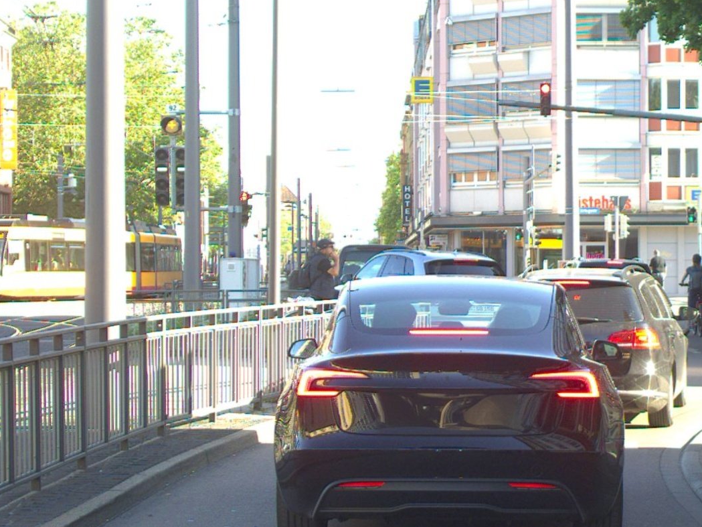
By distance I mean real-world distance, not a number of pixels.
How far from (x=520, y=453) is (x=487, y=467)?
0.61ft

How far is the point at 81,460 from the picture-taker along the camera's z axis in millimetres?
14523

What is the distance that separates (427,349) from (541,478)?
2.81 ft

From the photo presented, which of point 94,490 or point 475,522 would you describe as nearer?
point 475,522

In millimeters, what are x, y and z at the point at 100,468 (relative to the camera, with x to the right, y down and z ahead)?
(-1682, 1367, 15439)

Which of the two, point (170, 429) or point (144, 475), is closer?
point (144, 475)

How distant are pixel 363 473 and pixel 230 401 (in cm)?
826

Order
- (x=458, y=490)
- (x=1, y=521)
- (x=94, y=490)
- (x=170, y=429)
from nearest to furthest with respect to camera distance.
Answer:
1. (x=458, y=490)
2. (x=1, y=521)
3. (x=94, y=490)
4. (x=170, y=429)

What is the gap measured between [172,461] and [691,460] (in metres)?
4.39

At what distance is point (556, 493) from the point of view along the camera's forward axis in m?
11.2

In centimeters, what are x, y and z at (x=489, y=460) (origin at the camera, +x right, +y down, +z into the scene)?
(68, 96, 1125)

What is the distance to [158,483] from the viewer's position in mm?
14649

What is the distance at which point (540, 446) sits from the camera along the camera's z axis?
11.3 meters

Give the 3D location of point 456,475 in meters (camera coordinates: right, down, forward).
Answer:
(0.52, 1.04, 11.30)

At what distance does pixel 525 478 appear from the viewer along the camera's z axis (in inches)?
444

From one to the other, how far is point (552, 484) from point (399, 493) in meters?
0.76

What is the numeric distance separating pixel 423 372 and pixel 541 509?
0.90m

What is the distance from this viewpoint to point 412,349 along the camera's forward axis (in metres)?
11.5

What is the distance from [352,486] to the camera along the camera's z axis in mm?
11361

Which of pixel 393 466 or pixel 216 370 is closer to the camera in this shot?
pixel 393 466

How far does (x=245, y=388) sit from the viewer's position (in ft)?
65.5

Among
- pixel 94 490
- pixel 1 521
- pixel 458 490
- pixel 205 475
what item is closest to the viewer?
pixel 458 490

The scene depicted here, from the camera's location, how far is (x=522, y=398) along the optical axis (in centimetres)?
1144
